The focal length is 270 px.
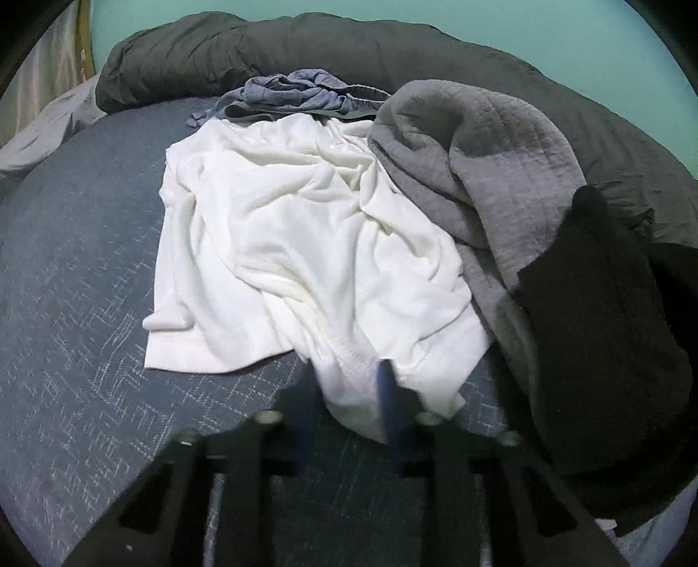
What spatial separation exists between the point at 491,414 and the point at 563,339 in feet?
0.201

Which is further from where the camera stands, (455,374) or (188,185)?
(188,185)

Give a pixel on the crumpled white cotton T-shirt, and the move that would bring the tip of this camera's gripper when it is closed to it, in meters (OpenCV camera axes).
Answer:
(297, 236), offset (-0.032, -0.073, 0.024)

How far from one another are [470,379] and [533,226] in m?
0.095

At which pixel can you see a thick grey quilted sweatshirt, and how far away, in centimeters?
(489, 153), 14.6 centimeters

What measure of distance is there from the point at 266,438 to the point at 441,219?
172 mm

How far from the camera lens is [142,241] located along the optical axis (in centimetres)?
15.6

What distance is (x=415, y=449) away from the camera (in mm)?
73

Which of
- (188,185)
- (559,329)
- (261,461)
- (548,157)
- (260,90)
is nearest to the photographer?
(261,461)

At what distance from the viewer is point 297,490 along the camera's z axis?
93mm

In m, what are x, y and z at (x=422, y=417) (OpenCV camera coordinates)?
(0.025, 0.041, 0.085)

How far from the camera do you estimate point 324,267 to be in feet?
0.473

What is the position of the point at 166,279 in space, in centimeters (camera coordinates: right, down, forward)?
(-11.3, -1.2, 13.7)

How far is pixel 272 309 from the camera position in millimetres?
133

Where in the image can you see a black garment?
[602, 327]

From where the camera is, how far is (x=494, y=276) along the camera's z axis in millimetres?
154

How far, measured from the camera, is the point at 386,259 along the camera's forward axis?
161mm

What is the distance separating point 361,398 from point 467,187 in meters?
0.144

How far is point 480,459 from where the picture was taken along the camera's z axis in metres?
0.065

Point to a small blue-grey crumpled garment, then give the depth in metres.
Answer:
[292,92], 0.232 metres

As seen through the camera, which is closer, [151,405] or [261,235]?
[151,405]
